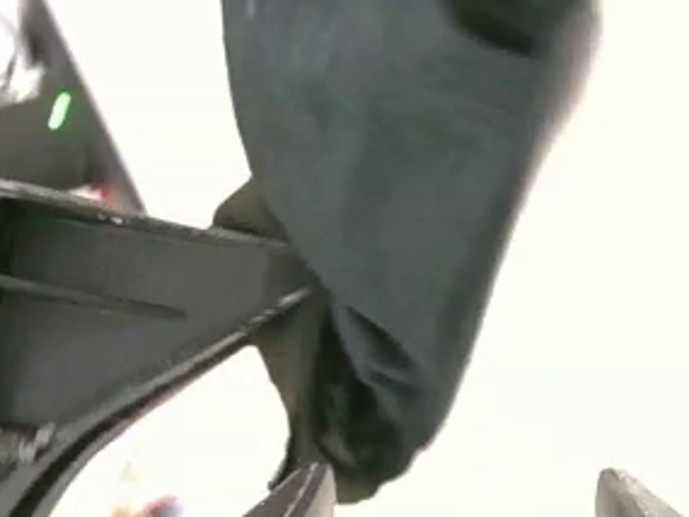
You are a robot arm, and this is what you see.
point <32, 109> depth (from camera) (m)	0.512
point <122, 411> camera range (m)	0.251
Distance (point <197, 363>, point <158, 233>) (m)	0.035
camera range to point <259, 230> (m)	0.253
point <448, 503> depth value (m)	0.265
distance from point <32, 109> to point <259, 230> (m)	0.301
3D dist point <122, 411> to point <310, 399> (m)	0.049
